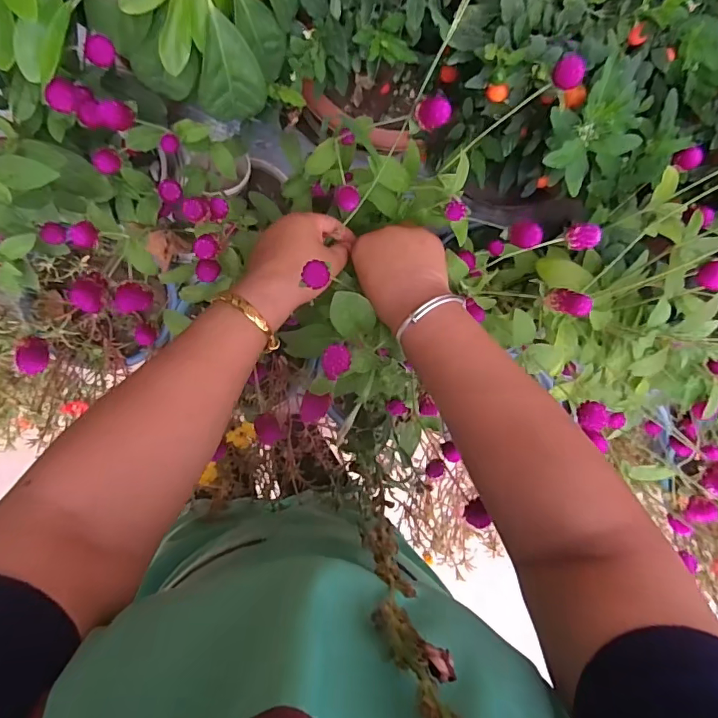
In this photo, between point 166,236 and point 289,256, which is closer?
point 289,256

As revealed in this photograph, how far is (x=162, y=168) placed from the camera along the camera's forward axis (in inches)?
22.25

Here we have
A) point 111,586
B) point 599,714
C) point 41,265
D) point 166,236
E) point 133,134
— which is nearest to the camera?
point 599,714

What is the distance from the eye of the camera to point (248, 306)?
331mm

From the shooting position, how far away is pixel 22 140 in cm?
37.1

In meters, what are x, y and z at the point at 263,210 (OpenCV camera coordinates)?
(-0.108, -0.168, 0.511)

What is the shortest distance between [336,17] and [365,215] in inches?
6.82

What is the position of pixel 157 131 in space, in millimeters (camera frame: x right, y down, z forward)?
(-183, -207, 406)

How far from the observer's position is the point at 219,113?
0.394m

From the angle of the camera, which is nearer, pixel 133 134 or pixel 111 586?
pixel 111 586

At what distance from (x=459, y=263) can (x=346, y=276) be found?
0.329ft

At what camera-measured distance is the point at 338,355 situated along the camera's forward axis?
29.7cm

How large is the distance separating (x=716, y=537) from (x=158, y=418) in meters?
0.937

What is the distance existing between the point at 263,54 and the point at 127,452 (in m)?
0.342

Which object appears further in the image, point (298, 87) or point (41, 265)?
point (41, 265)

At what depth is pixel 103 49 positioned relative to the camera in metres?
0.296

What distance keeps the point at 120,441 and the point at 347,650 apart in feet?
0.540

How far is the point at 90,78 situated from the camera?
39.1 cm

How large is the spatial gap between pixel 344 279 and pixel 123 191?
0.280 m

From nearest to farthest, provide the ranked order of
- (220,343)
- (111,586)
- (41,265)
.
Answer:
(111,586), (220,343), (41,265)

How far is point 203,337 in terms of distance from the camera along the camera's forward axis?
1.026 feet

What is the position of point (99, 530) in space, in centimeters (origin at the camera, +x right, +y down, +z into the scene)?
(-13.6, 8.7, 24.3)

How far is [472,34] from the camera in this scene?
39.3cm
